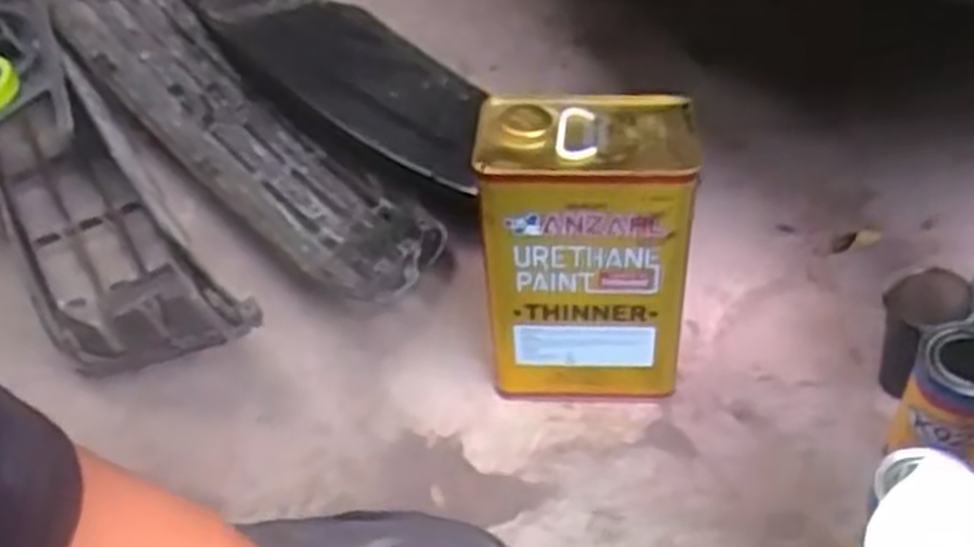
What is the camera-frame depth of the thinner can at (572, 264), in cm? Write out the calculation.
Edges: (588, 95), (588, 398)
Real size parallel to the image plane ≈ 25.9 cm
Size in pixels = 398 - 95 = 303 px
Focal length ≈ 940 px
Distance = focal length * real size / size in pixels = 940 * 25.9 / 303 = 80.3 cm
